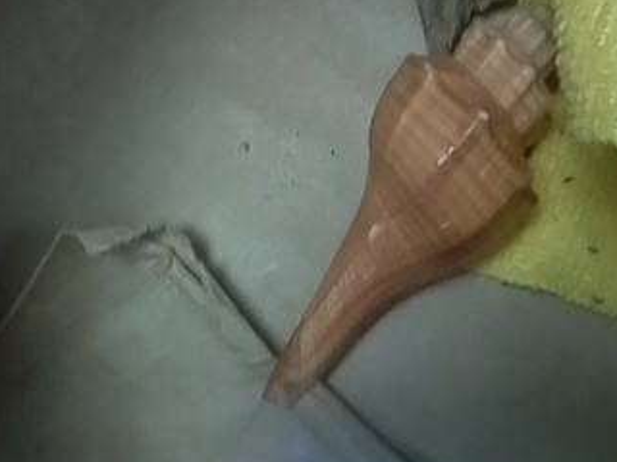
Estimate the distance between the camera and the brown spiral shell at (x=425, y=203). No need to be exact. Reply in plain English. Estimated at 11 cm.
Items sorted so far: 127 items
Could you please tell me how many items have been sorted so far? So far, 127 items have been sorted.
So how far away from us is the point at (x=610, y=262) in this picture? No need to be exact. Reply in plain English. Maybe 13 cm.
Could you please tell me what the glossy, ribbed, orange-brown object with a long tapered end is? A spiral seashell
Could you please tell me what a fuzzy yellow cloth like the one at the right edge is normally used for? It is normally used for wiping and cleaning surfaces.
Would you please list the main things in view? A seashell, a yellow fuzzy cloth, and a thin crumpled strip on a grey surface
